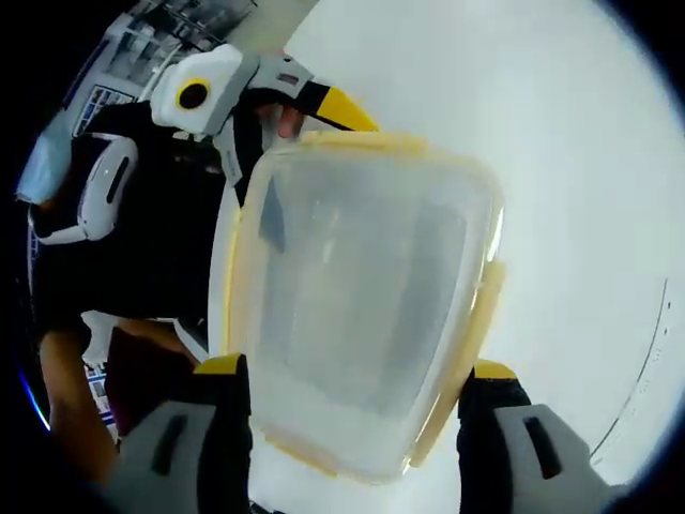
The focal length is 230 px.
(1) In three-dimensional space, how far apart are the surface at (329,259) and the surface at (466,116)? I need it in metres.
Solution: 0.179 m
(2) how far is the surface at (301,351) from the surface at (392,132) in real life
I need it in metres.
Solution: 0.220 m
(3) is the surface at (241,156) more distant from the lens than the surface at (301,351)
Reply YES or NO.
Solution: NO
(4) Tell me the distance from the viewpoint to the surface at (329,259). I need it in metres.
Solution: 0.196 m
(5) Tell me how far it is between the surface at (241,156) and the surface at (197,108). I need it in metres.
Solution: 0.064 m
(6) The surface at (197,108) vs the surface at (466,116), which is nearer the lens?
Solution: the surface at (197,108)
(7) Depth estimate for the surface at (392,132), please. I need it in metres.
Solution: 0.174 m
